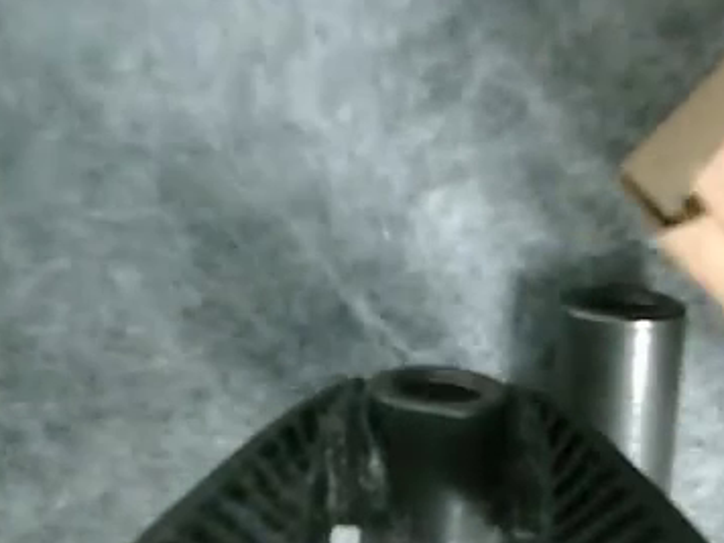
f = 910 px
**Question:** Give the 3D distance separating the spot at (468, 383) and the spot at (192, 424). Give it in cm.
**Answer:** 5.3

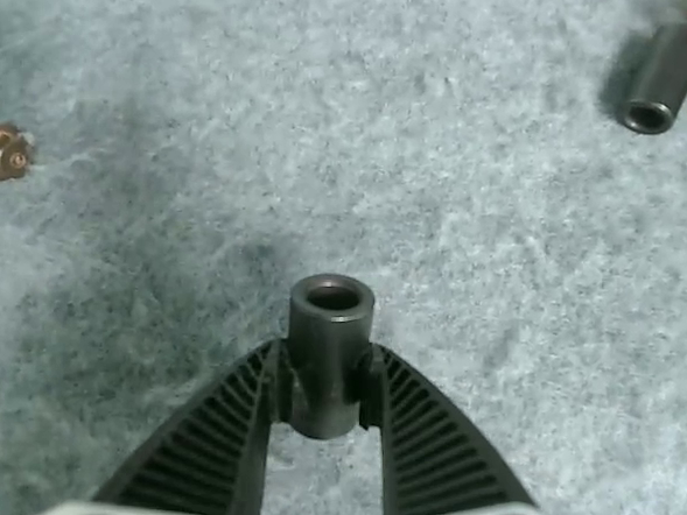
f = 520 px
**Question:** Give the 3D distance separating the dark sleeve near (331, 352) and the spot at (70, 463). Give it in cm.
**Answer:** 10.3

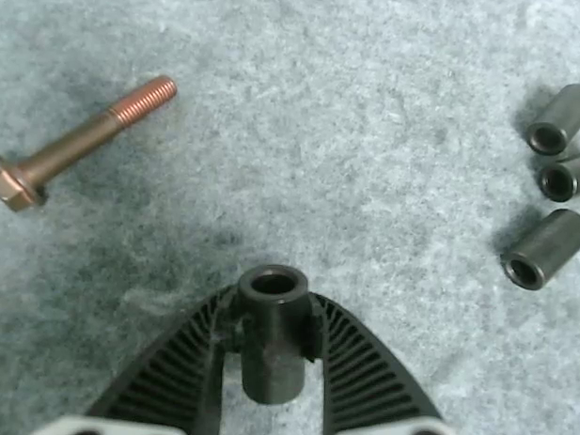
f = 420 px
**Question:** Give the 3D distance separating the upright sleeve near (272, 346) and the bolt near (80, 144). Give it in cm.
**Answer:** 10.1

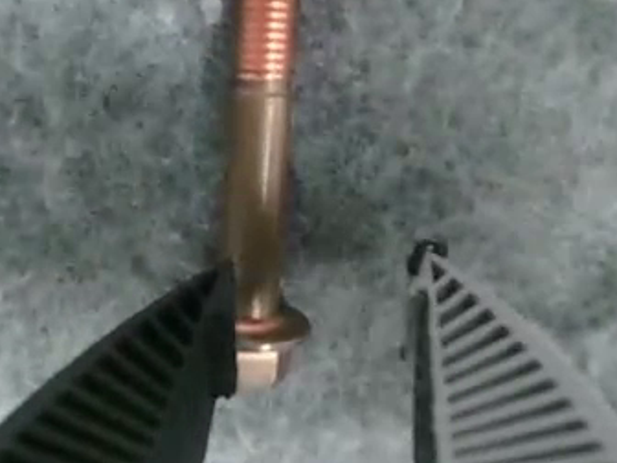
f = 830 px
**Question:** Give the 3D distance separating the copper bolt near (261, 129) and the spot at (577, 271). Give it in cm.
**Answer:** 5.7

